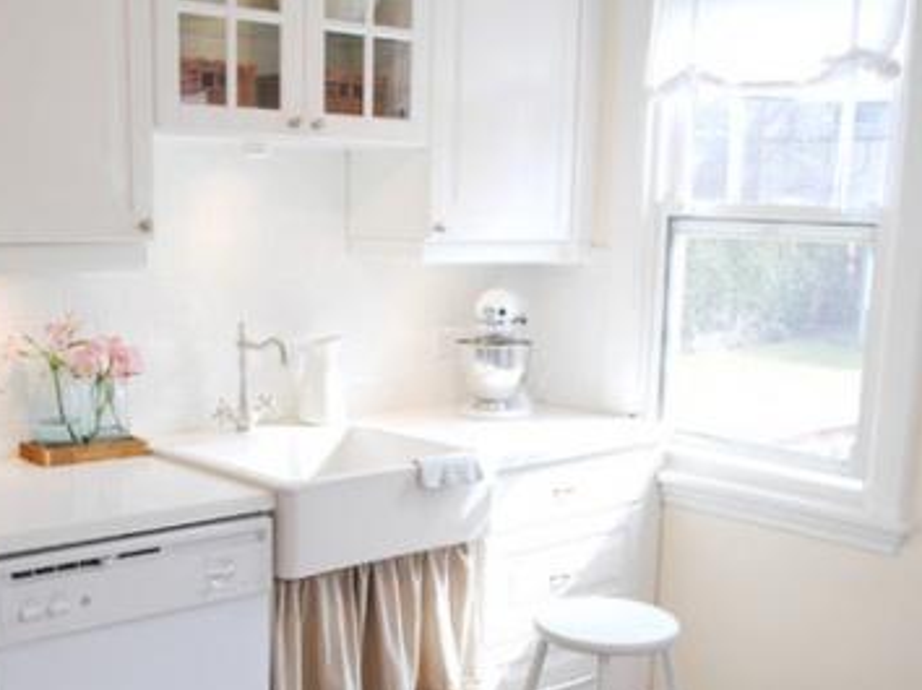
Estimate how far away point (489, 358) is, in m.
3.654
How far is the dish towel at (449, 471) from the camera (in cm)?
294.3
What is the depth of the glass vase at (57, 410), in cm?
297.7
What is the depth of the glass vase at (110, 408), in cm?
305.5
